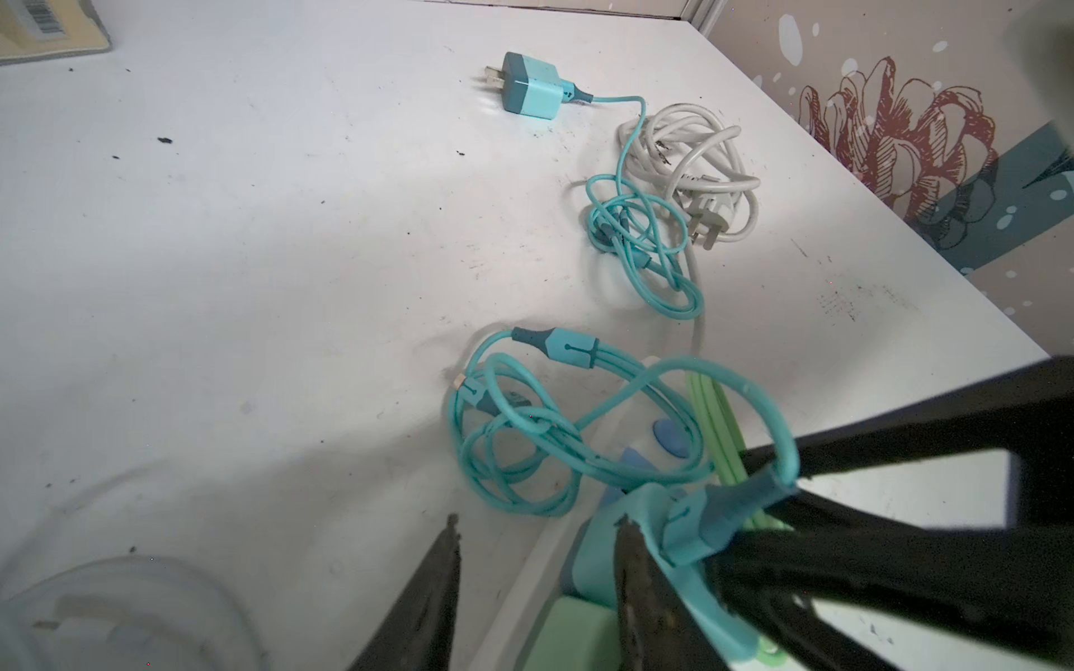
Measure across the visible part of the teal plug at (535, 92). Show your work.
Actual size ≈ 4.3 cm
Endpoints: (529, 115), (545, 62)
Apparent size = √((545 - 529)² + (115 - 62)²) = 55 px
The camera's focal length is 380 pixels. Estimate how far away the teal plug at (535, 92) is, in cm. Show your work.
Distance from the camera = focal length · actual size / apparent size = 380 · 4.3 / 55 = 29.7 cm
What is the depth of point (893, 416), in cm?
9.8
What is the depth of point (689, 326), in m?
0.253
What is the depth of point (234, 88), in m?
0.236
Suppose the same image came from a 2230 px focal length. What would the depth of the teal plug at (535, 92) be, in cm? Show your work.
Distance from the camera = focal length · actual size / apparent size = 2230 · 4.3 / 55 = 174.3 cm
